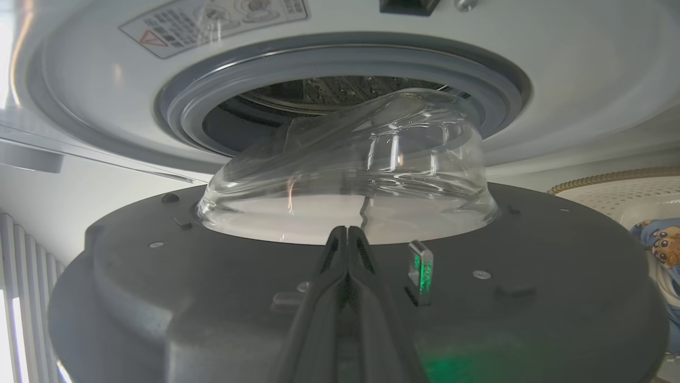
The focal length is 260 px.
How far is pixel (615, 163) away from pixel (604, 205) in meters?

Around 0.102 metres.

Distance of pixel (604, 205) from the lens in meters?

Around 0.395 metres.

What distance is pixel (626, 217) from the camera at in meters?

Around 0.396 metres.

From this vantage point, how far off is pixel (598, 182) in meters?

Around 0.332 metres.

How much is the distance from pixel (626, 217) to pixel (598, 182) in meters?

Around 0.142 metres.

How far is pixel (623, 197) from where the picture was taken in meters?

Around 0.376 metres.

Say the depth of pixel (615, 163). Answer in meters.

Around 0.330 metres.

